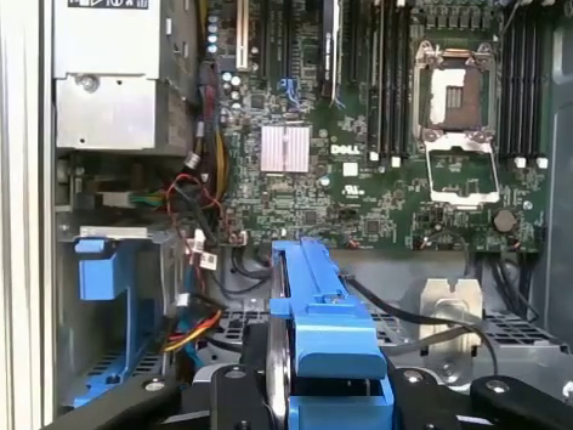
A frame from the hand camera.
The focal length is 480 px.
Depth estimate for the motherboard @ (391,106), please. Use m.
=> Around 0.437 meters
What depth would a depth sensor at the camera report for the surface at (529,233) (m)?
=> Around 0.460 meters
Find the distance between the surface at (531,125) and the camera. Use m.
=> Around 0.448 meters
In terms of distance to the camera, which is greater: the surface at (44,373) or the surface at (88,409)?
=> The surface at (44,373)
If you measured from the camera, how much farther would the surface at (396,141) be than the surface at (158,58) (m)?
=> Around 0.154 meters
